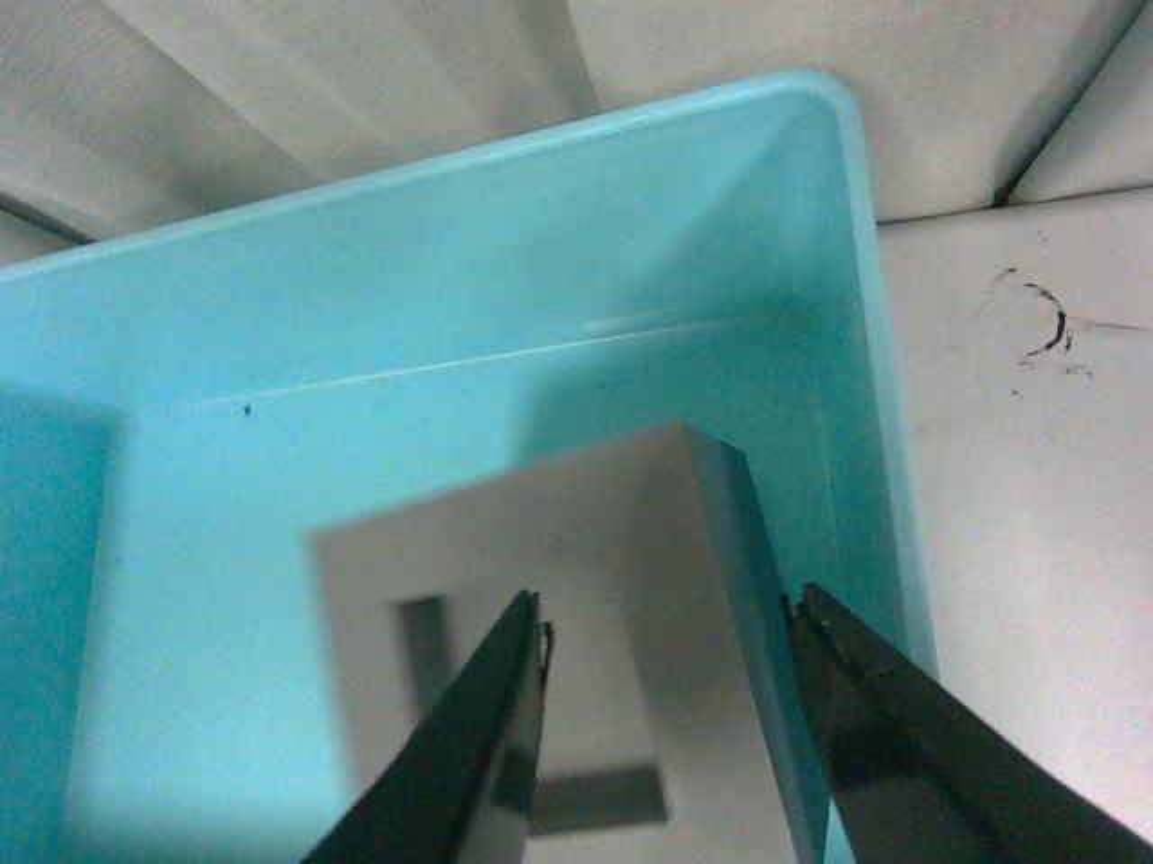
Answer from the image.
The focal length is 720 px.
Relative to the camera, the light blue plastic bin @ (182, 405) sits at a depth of 0.306 metres.
